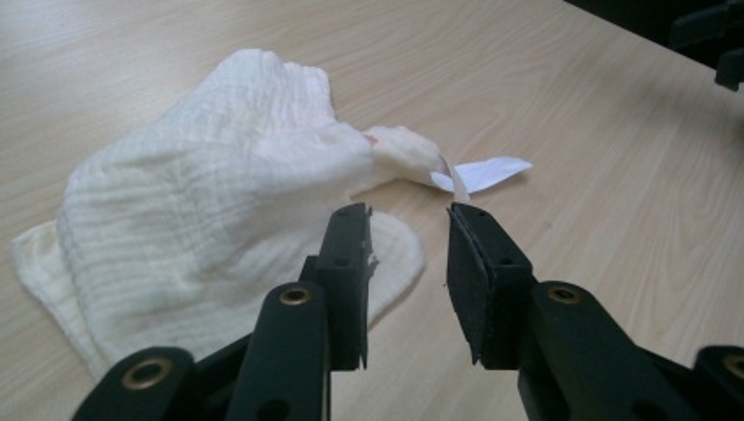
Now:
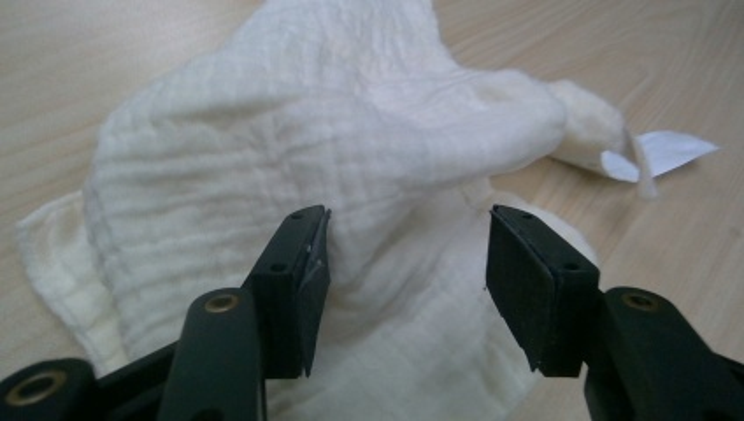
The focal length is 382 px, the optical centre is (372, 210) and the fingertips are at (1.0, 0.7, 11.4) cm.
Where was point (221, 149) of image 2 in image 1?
[147, 183]
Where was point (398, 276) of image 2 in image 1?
[266, 257]
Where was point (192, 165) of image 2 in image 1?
[127, 194]
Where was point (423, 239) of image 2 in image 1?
[292, 234]
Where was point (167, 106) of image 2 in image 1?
[112, 159]
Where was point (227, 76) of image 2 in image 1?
[152, 139]
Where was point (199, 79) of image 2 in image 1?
[134, 142]
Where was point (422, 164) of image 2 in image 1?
[268, 181]
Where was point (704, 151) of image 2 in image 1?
[522, 168]
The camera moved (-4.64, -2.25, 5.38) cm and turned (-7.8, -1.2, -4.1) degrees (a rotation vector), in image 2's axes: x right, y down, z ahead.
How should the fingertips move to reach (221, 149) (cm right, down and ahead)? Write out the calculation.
In image 1: (147, 183)
Lens distortion: small
With the camera's turn undone = (147, 183) rotated by (7.8, 1.2, 4.1) degrees = (157, 115)
Shift in x = 157 - 221 = -64 px
Pixels from centre = 157 - 372 = -215 px
Depth = (focal length * move right - pixels from centre * move ahead) / shift = (382 * (-4.64) - (-215) * 5.38) / (-64) = (-1772.48 - (-1156.7)) / (-64) = -615.78 / (-64) = 9.6 cm
Right of the camera = (x - centre x) * depth / focal length = (221 - 372) * 9.6 / 382 = -3.8 cm
Down from the camera = (y - centre y) * depth / focal length = (149 - 210) * 9.6 / 382 = -1.5 cm
From the fingertips = (right, down, depth) - fingertips = (-3.8, -1.5, 9.6) - (1.0, 0.7, 11.4) = (-4.8, -2.2, -1.8) cm
If I closed now, would that point be between the fingertips? no
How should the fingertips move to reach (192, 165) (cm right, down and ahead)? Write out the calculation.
In image 1: (127, 194)
Lens distortion: small
With the camera's turn undone = (127, 194) rotated by (7.8, 1.2, 4.1) degrees = (137, 124)
Shift in x = 137 - 192 = -55 px
Pixels from centre = 137 - 372 = -235 px
Depth = (focal length * move right - pixels from centre * move ahead) / shift = (382 * (-4.64) - (-235) * 5.38) / (-55) = (-1772.48 - (-1264.3)) / (-55) = -508.18 / (-55) = 9.2 cm
Right of the camera = (x - centre x) * depth / focal length = (192 - 372) * 9.2 / 382 = -4.3 cm
Down from the camera = (y - centre y) * depth / focal length = (165 - 210) * 9.2 / 382 = -1.1 cm
From the fingertips = (right, down, depth) - fingertips = (-4.3, -1.1, 9.2) - (1.0, 0.7, 11.4) = (-5.3, -1.8, -2.2) cm
If I closed now, would that point be between the fingertips? no
